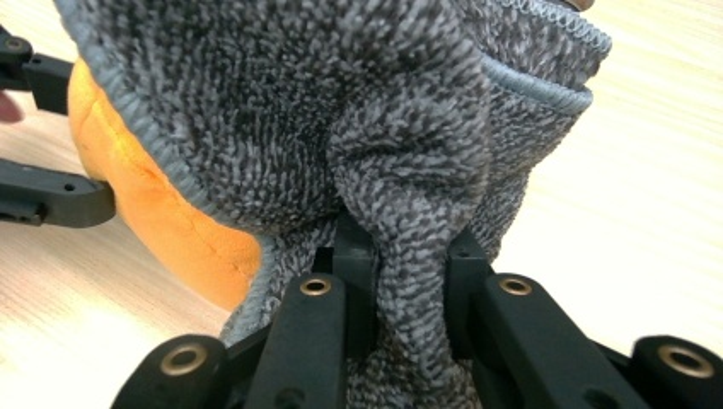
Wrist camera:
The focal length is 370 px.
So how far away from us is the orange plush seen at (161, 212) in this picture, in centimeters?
Close to 12.5 centimeters.
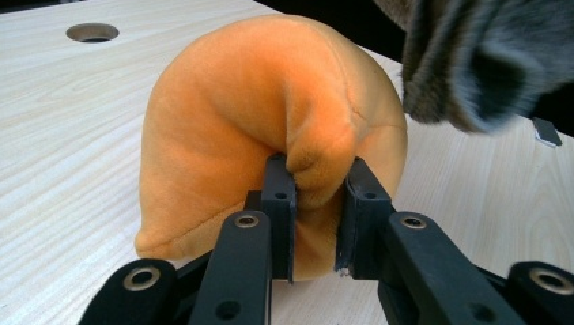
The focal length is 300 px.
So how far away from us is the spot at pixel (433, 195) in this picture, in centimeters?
Close to 23.3 centimeters.
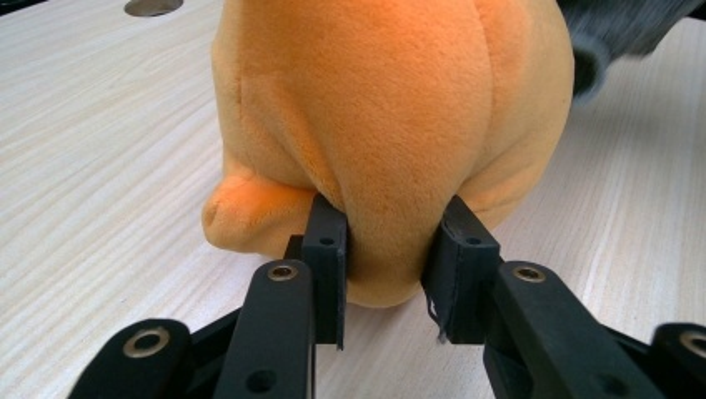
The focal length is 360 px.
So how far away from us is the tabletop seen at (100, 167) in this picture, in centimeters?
Close to 19.4 centimeters.
